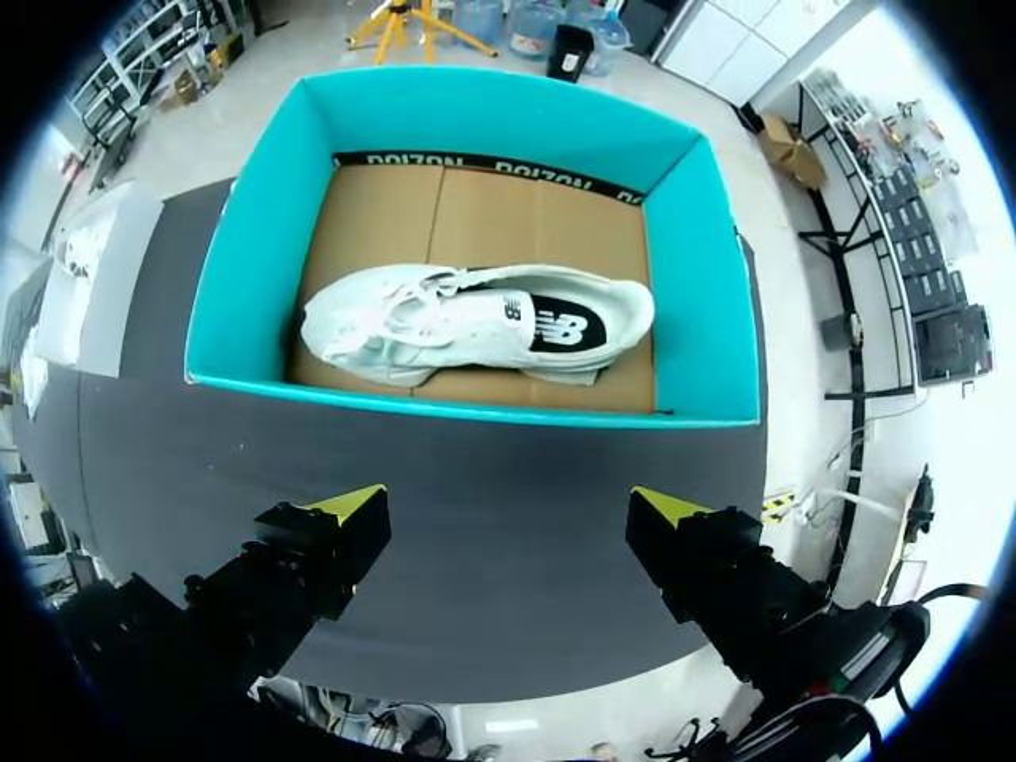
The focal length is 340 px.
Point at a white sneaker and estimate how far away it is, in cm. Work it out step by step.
Position in the image: (477, 323)
Endpoints: (477, 269), (477, 365)
Size in pixels = 365 - 269 = 96 px
Actual size: about 7.2 cm
Distance from the camera = focal length * actual size / size in pixels = 340 * 7.2 / 96 = 25.5 cm
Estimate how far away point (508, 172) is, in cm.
34.5
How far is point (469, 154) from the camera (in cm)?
31.6
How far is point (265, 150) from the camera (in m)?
0.17
